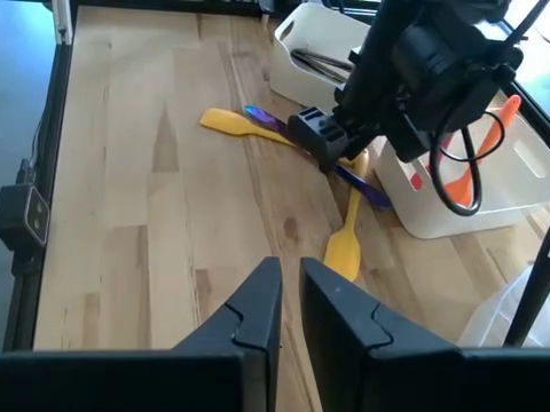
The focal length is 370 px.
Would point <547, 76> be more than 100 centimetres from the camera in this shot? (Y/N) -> Y
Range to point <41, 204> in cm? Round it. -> 34
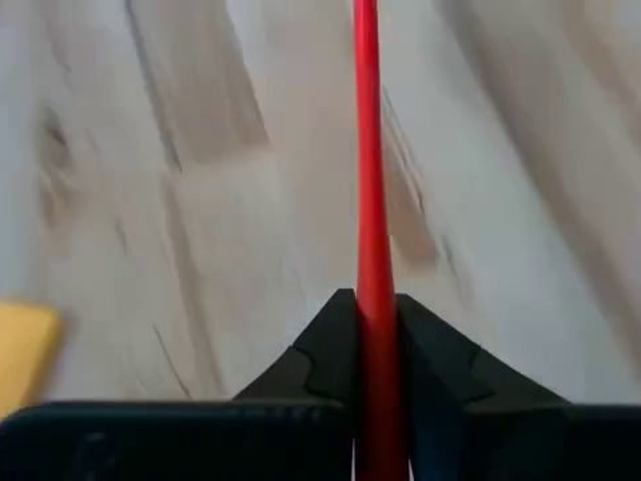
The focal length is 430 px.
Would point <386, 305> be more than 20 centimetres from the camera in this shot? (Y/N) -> N
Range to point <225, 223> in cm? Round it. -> 16
